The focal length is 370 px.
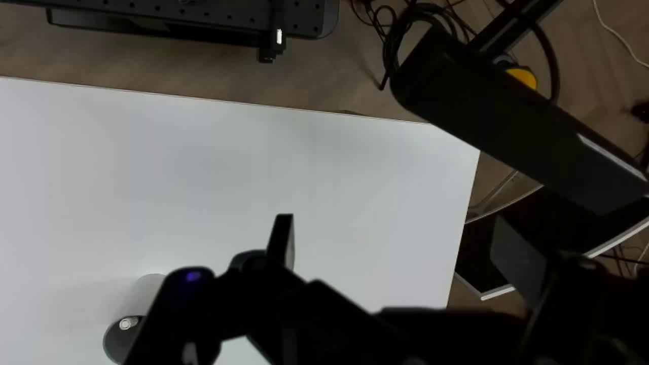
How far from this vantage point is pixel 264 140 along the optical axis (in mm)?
605

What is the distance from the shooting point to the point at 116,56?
132.2 centimetres

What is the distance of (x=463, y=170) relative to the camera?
0.72m

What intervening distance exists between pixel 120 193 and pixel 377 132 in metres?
0.43

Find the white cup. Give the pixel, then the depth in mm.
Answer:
(146,293), 598 mm

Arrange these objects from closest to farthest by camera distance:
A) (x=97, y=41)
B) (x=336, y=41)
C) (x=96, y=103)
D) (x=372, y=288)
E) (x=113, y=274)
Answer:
(x=96, y=103) → (x=113, y=274) → (x=372, y=288) → (x=97, y=41) → (x=336, y=41)

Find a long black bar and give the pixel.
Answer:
(506,121)

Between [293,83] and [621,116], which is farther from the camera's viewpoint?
[621,116]

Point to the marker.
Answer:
(128, 323)

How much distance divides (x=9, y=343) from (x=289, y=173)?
509mm

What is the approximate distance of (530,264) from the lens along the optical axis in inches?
5.19

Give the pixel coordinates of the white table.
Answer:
[203,183]

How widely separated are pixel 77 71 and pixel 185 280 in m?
1.52

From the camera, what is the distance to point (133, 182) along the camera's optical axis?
1.866 ft

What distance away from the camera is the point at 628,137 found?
203.9 cm

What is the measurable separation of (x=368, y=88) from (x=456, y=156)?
96.1cm

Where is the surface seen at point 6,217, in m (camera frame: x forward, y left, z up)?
(0.535, 0.459, -0.048)

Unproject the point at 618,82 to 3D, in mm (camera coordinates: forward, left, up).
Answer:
(1931, -1512, 527)

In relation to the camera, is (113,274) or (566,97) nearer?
(113,274)

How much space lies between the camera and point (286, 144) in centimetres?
61.7

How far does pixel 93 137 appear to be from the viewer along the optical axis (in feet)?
1.77
